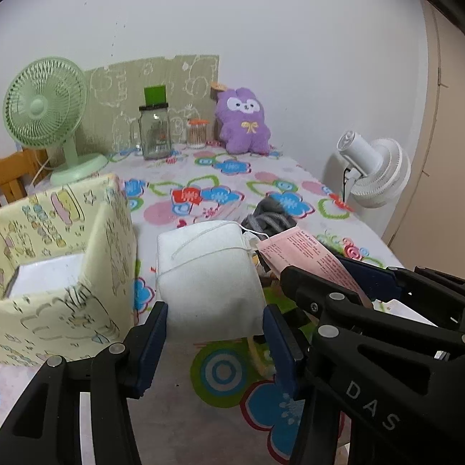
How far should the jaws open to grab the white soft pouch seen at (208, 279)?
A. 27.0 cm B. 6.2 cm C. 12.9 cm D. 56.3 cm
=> B.
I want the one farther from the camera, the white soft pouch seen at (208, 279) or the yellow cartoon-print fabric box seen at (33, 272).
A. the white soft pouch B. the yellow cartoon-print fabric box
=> B.
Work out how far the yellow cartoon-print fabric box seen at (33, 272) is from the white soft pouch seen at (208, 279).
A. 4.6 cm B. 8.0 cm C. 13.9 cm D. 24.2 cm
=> D.
